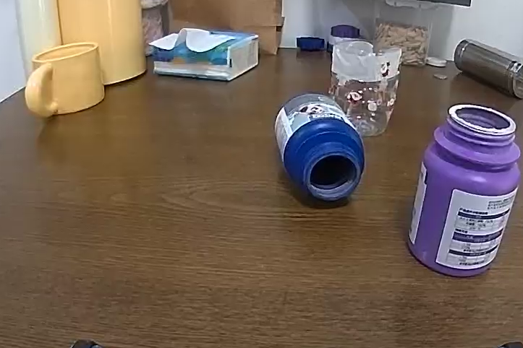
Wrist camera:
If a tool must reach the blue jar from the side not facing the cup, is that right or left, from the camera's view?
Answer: right
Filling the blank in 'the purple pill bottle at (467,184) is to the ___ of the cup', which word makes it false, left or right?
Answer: left
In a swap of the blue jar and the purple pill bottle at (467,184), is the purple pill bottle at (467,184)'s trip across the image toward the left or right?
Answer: left
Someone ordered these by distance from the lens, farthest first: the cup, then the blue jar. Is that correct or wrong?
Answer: correct
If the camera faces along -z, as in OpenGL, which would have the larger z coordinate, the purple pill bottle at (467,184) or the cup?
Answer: the purple pill bottle
